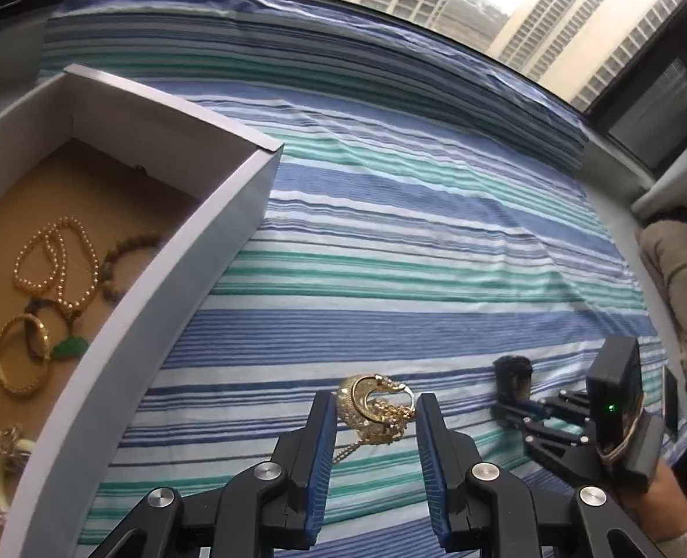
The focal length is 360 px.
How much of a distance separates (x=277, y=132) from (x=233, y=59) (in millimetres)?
185

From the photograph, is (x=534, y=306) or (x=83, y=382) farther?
(x=534, y=306)

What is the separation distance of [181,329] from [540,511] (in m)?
0.282

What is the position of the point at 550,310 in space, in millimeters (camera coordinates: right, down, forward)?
(301, 41, 460)

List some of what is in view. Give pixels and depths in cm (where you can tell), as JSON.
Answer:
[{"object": "white box", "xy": [191, 253], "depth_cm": 22.3}, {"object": "gold necklace", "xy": [374, 407]}]

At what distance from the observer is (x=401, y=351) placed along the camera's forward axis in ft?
1.124

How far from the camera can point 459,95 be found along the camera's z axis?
0.621 metres

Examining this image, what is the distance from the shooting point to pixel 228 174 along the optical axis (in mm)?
315

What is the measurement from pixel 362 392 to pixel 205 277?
7.83 inches

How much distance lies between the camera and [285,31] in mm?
480

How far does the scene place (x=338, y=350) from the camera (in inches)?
12.62

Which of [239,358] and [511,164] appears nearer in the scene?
[239,358]

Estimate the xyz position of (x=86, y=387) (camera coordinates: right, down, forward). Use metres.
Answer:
(-0.138, 0.052, 0.148)

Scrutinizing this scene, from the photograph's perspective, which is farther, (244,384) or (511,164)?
(511,164)

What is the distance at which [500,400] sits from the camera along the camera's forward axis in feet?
1.104

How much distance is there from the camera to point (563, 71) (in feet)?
2.487

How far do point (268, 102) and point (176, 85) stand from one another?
0.154m

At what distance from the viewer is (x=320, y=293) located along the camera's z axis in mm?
348
